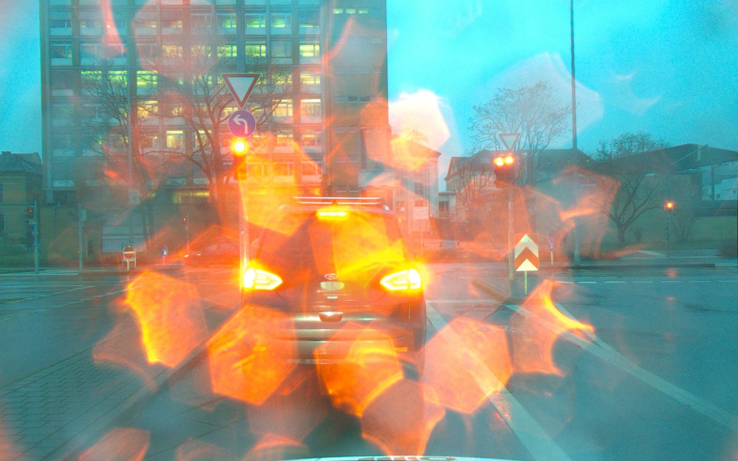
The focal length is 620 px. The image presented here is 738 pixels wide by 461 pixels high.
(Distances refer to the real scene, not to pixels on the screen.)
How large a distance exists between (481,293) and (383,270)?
8.20 m

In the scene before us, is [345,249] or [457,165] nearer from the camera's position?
[345,249]

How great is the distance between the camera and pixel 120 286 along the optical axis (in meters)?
28.9

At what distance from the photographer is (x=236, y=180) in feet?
258

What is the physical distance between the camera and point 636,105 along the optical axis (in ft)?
41.2

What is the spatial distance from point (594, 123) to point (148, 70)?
9276mm

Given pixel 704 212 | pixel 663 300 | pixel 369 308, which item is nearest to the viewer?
pixel 369 308

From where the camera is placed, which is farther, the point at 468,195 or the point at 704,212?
the point at 704,212

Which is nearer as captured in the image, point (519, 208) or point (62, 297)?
point (519, 208)

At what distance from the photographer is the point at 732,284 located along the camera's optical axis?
1551 centimetres

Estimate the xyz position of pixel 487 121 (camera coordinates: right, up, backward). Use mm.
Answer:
(2409, 2162, -13333)

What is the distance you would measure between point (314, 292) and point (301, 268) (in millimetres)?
241

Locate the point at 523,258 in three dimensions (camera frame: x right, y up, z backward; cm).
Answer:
(316, -64, -1323)

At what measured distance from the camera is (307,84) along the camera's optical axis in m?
13.5

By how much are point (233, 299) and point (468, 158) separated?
894 cm

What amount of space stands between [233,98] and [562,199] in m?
7.31

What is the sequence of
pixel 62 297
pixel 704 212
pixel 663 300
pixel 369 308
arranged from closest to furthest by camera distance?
pixel 369 308 → pixel 663 300 → pixel 62 297 → pixel 704 212

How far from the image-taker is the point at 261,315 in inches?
217

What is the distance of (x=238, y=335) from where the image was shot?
5455 mm

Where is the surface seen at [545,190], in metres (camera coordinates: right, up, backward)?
(3.63, 0.73, -13.23)

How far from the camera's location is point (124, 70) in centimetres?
1258

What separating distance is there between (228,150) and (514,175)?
6.16 meters

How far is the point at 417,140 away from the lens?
16604 millimetres
